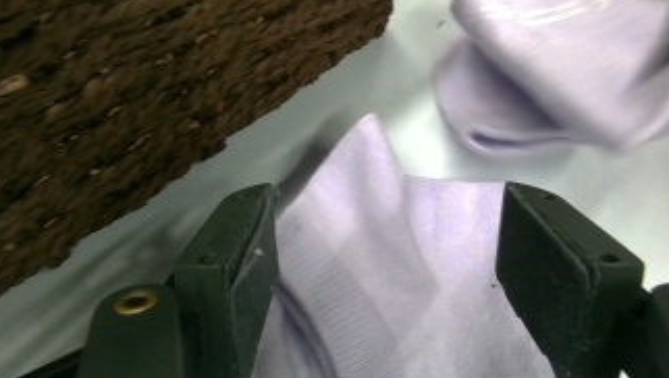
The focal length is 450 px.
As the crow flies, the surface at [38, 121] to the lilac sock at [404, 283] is 3.4 in.
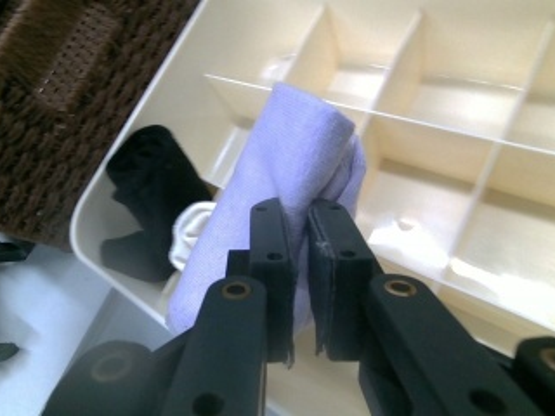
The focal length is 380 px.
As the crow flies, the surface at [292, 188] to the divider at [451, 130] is 4.0 in.
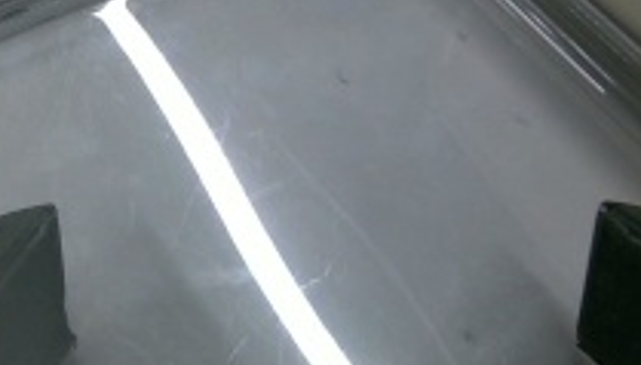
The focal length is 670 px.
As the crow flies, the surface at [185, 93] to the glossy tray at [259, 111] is 0.6 in.
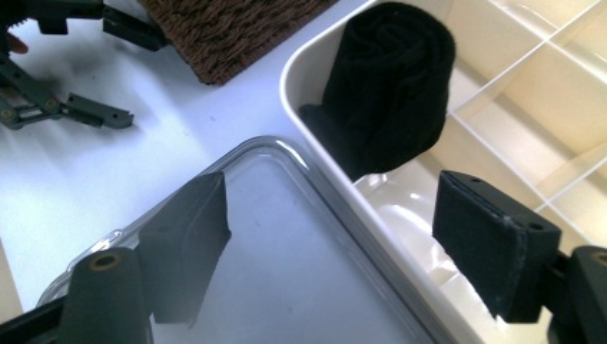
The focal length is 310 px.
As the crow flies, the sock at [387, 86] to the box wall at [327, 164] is 1.7 in.
